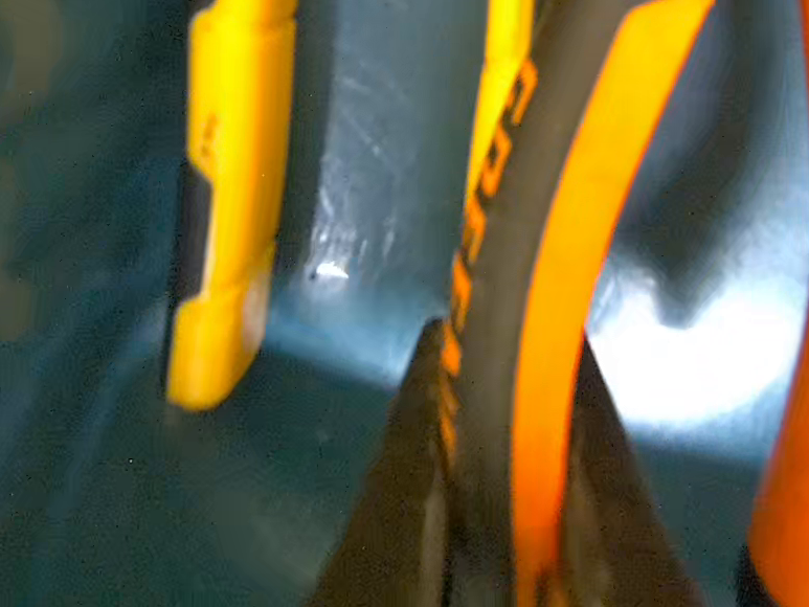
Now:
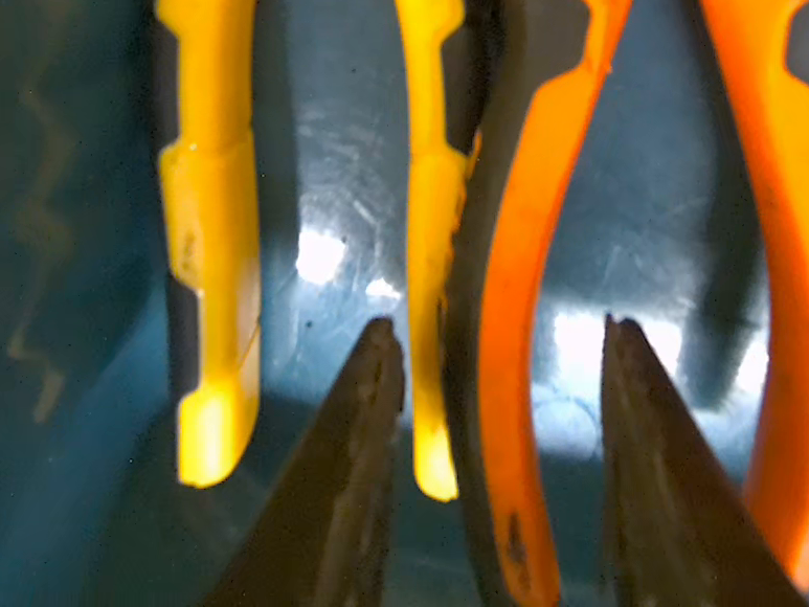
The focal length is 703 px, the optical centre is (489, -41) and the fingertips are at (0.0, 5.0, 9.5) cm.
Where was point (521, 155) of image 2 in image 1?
[599, 98]
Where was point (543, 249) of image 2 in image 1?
[611, 225]
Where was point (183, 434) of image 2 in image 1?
[178, 346]
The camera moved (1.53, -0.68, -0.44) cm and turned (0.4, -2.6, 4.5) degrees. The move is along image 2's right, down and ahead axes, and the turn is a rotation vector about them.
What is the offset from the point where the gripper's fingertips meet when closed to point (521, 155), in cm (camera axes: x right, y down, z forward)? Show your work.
Same point in image 1: (599, 98)
Lens distortion: small
Corrected for the turn = (599, 98) rotated by (-0.4, 2.6, -4.5) degrees = (643, 94)
Disparity in x = 643 - 521 = 122 px
Pixels from centre = 643 - 489 = 154 px
Depth = (focal length · move right - pixels from centre · move ahead) / disparity = (703 · 1.53 - 154 · (-0.44)) / 122 = (1075.59 - (-67.76)) / 122 = 1143.35 / 122 = 9.4 cm
Right of the camera = (x - centre x) · depth / focal length = (521 - 489) · 9.4 / 703 = 0.4 cm
Down from the camera = (y - centre y) · depth / focal length = (155 - (-41)) · 9.4 / 703 = 2.6 cm
From the fingertips = (right, down, depth) - fingertips = (0.4, 2.6, 9.4) - (0.0, 5.0, 9.5) = (0.4, -2.4, -0.1) cm
Between the fingers? no
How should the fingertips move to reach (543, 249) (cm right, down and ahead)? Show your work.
Same point in image 1: (611, 225)
Lens distortion: small
Corrected for the turn = (611, 225) rotated by (-0.4, 2.6, -4.5) degrees = (666, 221)
Disparity in x = 666 - 543 = 123 px
Pixels from centre = 666 - 489 = 177 px
Depth = (focal length · move right - pixels from centre · move ahead) / disparity = (703 · 1.53 - 177 · (-0.44)) / 123 = (1075.59 - (-77.88)) / 123 = 1153.47 / 123 = 9.4 cm
Right of the camera ≈ 0.7 cm
Down from the camera ≈ 3.6 cm
From the fingertips = (right, down, depth) - fingertips = (0.7, 3.6, 9.4) - (0.0, 5.0, 9.5) = (0.7, -1.4, -0.1) cm
Between the fingers? maybe
